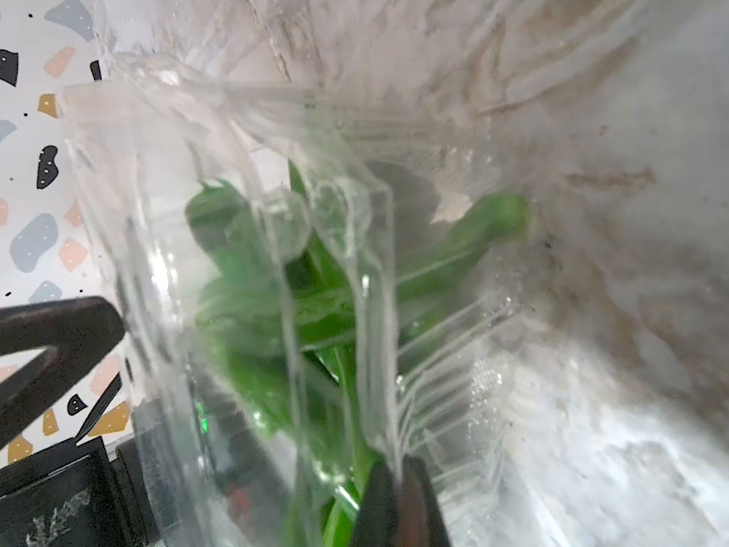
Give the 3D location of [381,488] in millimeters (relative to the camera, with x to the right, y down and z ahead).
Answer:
(3, 34, 89)

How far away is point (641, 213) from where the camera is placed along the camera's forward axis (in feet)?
0.300

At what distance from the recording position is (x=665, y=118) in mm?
83

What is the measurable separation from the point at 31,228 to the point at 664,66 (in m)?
0.601

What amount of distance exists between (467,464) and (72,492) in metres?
0.263

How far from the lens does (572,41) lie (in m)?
0.091

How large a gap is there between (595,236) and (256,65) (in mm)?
155

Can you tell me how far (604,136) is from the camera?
92mm

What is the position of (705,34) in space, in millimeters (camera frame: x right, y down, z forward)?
(58, -37, 73)

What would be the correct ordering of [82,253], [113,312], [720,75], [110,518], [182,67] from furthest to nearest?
[82,253]
[110,518]
[182,67]
[113,312]
[720,75]

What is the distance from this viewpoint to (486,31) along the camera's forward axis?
0.107 meters

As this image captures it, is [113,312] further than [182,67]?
No

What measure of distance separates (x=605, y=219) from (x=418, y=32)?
0.219 feet

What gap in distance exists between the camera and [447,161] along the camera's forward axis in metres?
0.127

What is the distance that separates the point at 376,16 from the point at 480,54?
0.133 ft

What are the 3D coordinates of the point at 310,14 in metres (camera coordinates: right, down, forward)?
(-0.018, -0.083, 0.159)

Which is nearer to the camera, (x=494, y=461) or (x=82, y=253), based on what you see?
(x=494, y=461)

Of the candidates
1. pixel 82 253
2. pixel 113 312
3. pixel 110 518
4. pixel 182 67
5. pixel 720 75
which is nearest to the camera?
pixel 720 75

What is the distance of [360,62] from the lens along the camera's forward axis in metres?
0.145

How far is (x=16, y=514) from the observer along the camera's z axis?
0.285 meters

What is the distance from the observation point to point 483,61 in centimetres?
11.0

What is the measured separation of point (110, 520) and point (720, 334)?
0.343 meters

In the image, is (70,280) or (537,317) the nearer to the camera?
(537,317)
